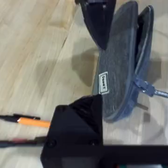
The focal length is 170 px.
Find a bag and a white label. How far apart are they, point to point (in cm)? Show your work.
Bag: at (119, 70), depth ≈ 24.7 cm
White label: at (104, 83), depth ≈ 27.2 cm
Gap across the image ≈ 3.0 cm
Depth gap = 27.2 − 24.7 = 2.5 cm
Distance = √(gap across the image² + depth gap²) = √(3.0² + 2.5²) = 3.9 cm
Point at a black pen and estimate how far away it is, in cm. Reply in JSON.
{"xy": [10, 143], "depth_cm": 26.5}
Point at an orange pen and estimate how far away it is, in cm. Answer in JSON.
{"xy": [31, 122], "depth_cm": 27.9}
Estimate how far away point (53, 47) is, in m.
0.346
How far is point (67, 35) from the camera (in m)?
0.362
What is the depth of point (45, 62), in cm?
33.1
